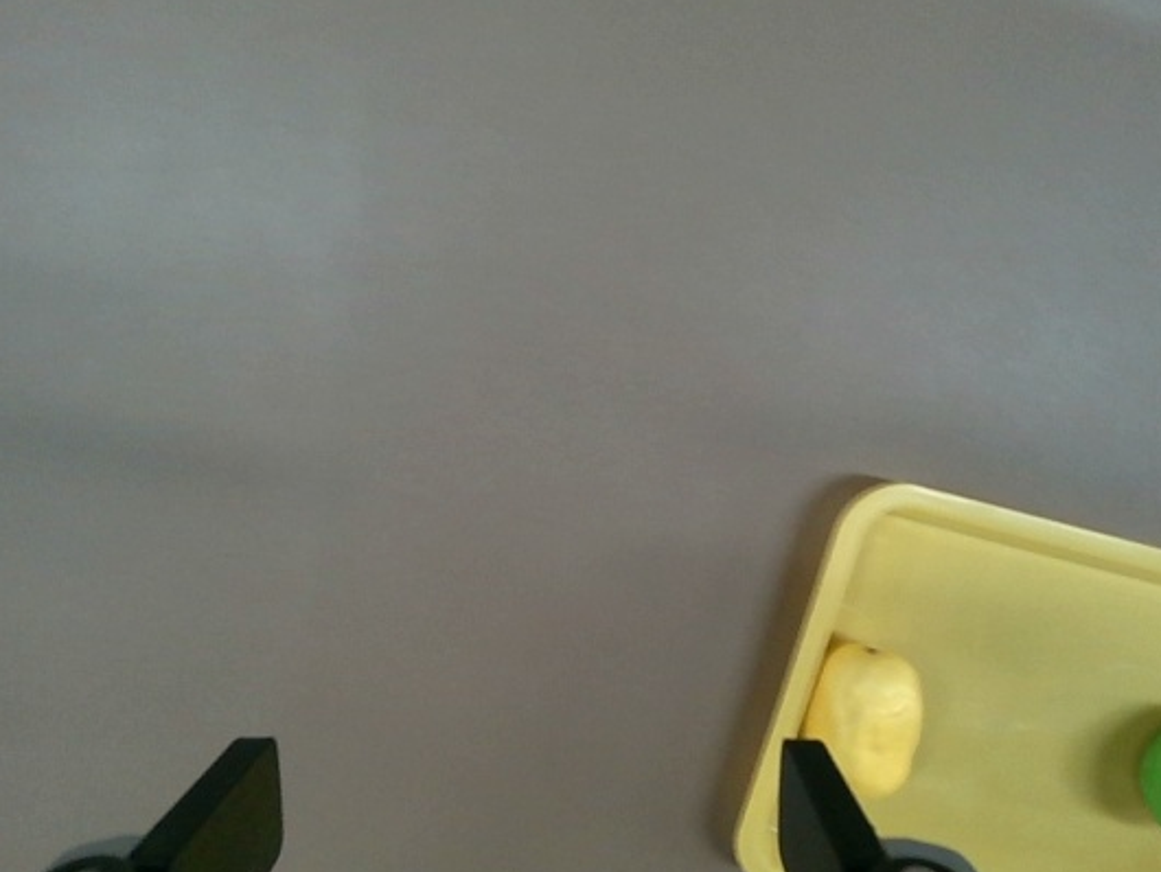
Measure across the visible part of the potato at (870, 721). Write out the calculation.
Real span: about 6.4 cm
Endpoints: (810, 703), (921, 737)
Apparent span = sqrt((921 - 810)^2 + (737 - 703)^2) = 116 px
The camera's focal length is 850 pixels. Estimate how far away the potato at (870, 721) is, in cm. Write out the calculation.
Depth = focal length * real span / apparent span = 850 * 6.4 / 116 = 46.9 cm
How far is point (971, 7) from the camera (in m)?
0.45
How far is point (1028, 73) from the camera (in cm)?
45.5
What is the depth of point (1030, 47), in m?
0.45
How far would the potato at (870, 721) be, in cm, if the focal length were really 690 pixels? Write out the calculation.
Depth = focal length * real span / apparent span = 690 * 6.4 / 116 = 38.1 cm
